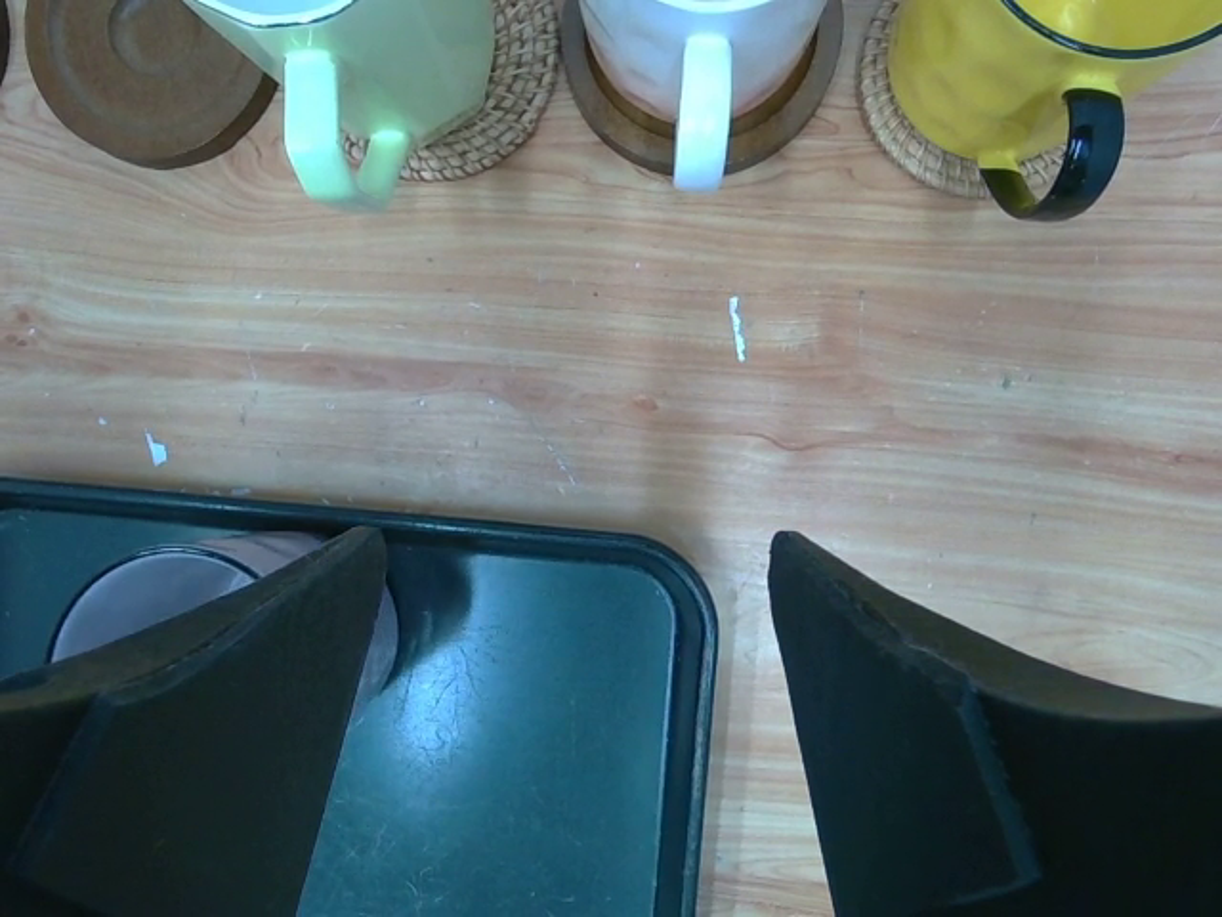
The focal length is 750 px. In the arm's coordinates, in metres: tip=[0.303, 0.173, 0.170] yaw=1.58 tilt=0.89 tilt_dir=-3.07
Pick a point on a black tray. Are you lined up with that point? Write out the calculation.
Black tray: at (524, 768)
Spot straight below the gripper: (619, 511)
Error right in the image ≈ -0.039 m
Error up in the image ≈ -0.107 m
Image right, in the arm's axes = (cos(yaw), sin(yaw)) = (cos(1.58), sin(1.58)) = (-0.009, 1.000)
Image up, in the arm's axes = (-sin(yaw), cos(yaw)) = (-1.000, -0.009)
Move = error right * image right + error up * image up = -0.039 * (-0.009, 1.000) + (-0.107) * (-1.000, -0.009) = (0.107, -0.038) m
New position = tip + move = (0.303, 0.173) + (0.107, -0.038) = (0.410, 0.135) m
Length of the move = sqrt(0.107^2 + (-0.038)^2) = 0.114 m
Lined up (within 0.02 m)? 0.114 >= 0.02, so no
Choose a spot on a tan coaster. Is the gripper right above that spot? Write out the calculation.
Tan coaster: at (936, 167)
Spot straight below the gripper: (619, 511)
Error right in the image ≈ 0.124 m
Error up in the image ≈ 0.134 m
Image right, in the arm's axes = (cos(yaw), sin(yaw)) = (cos(1.58), sin(1.58)) = (-0.009, 1.000)
Image up, in the arm's axes = (-sin(yaw), cos(yaw)) = (-1.000, -0.009)
Move = error right * image right + error up * image up = 0.124 * (-0.009, 1.000) + 0.134 * (-1.000, -0.009) = (-0.135, 0.123) m
New position = tip + move = (0.303, 0.173) + (-0.135, 0.123) = (0.168, 0.296) m
Length of the move = sqrt((-0.135)^2 + 0.123^2) = 0.183 m
Lined up (within 0.02 m)? 0.183 >= 0.02, so no
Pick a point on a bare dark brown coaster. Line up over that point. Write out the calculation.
Bare dark brown coaster: at (138, 77)
Spot straight below the gripper: (619, 511)
Error right in the image ≈ -0.201 m
Error up in the image ≈ 0.182 m
Image right, in the arm's axes = (cos(yaw), sin(yaw)) = (cos(1.58), sin(1.58)) = (-0.009, 1.000)
Image up, in the arm's axes = (-sin(yaw), cos(yaw)) = (-1.000, -0.009)
Move = error right * image right + error up * image up = -0.201 * (-0.009, 1.000) + 0.182 * (-1.000, -0.009) = (-0.180, -0.203) m
New position = tip + move = (0.303, 0.173) + (-0.180, -0.203) = (0.123, -0.030) m
Length of the move = sqrt((-0.180)^2 + (-0.203)^2) = 0.271 m
Lined up before the move (within 0.02 m)? 0.271 >= 0.02, so no
